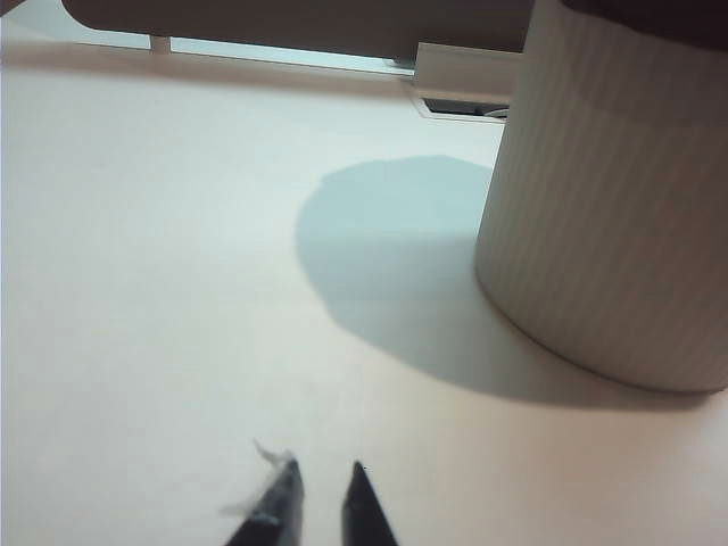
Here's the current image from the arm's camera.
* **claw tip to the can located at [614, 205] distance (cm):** 20
